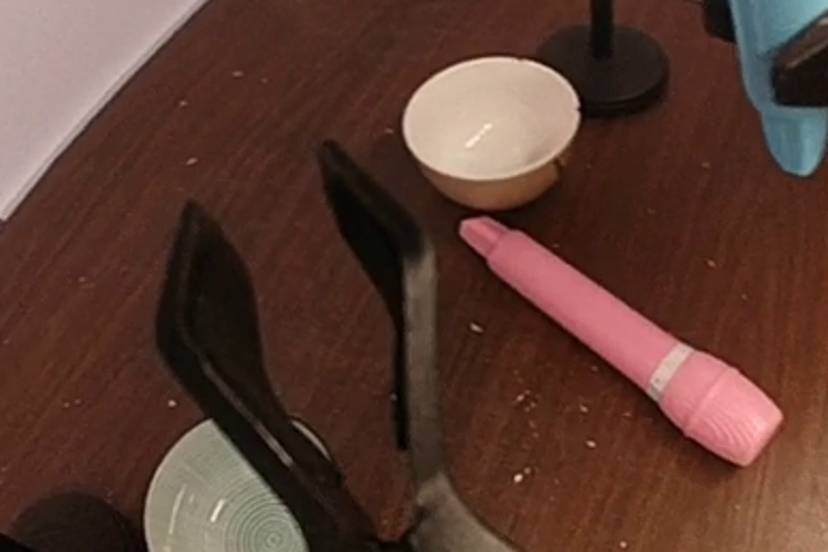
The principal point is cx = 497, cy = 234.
Input: The camera defines the axes x forward, y right, z up. What's the position of the pink microphone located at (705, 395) relative to it in millimeters?
Output: (358, 108, -83)
